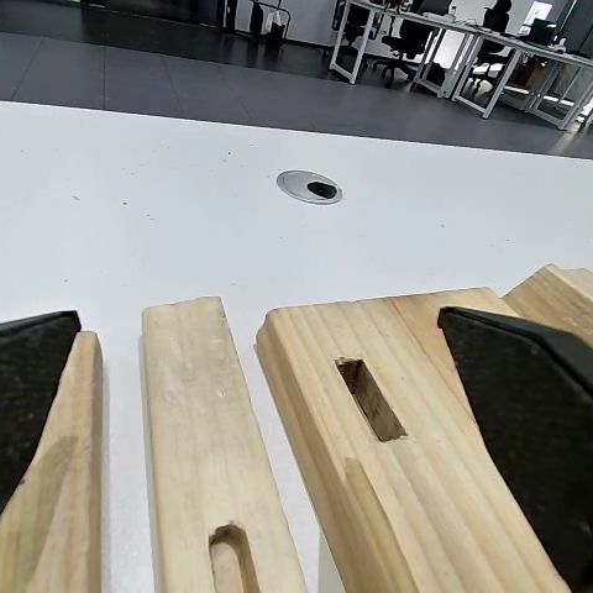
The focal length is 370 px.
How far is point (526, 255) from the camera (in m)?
0.334
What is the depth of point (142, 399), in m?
0.154
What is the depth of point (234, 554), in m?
0.110
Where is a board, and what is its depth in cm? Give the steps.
Location: (222, 536)
Endpoints: (153, 465), (262, 441)
Span in the image = sqrt((262 - 153)^2 + (465 - 441)^2) = 112 px
Physical span: about 3.5 cm
Distance from the camera = focal length * physical span / span in the image = 370 * 3.5 / 112 = 11.6 cm
